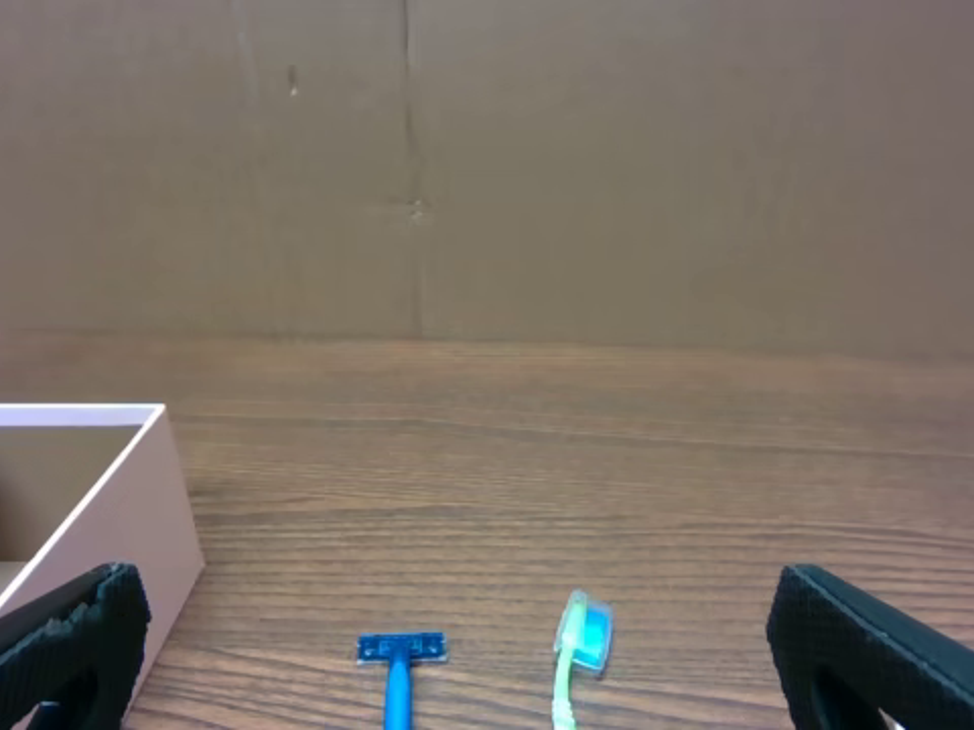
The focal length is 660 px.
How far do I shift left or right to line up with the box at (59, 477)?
left: 0.202 meters
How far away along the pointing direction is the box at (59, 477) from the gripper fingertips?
0.209 meters
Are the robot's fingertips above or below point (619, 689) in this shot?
above
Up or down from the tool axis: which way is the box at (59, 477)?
down
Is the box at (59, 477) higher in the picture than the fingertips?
yes
